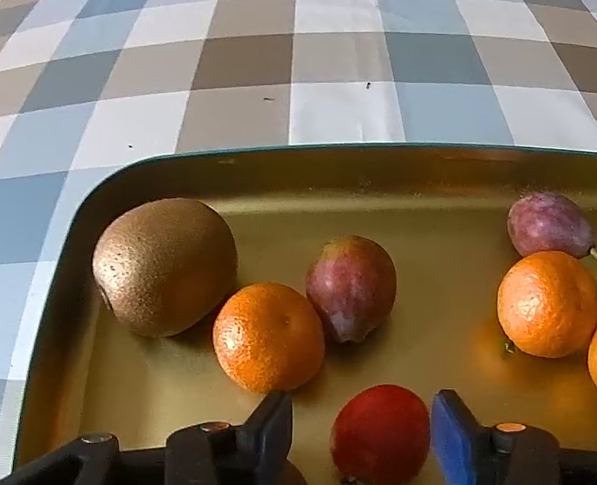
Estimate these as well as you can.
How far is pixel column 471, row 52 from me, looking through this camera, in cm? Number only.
34.2
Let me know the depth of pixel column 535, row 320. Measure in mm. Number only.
185
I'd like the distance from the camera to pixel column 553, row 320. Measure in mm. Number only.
182
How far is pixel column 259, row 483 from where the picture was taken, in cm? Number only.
10.2
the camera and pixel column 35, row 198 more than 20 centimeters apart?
Yes.
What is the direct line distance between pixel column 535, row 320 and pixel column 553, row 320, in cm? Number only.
0.7
